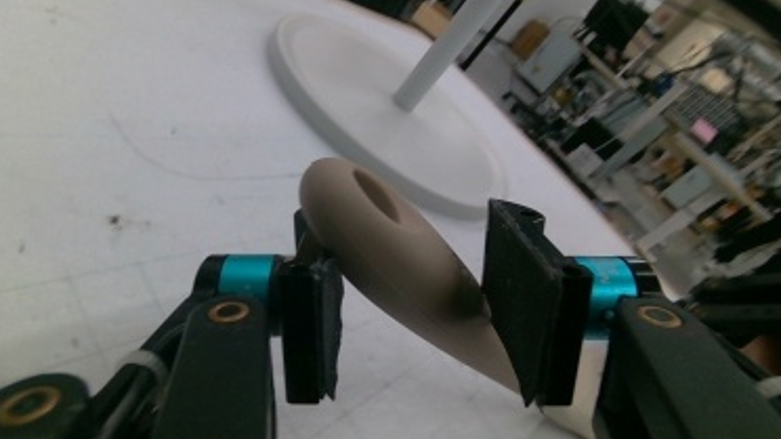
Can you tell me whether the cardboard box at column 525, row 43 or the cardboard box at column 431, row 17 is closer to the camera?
cardboard box at column 431, row 17
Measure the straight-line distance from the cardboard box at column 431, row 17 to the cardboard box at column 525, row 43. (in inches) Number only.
98
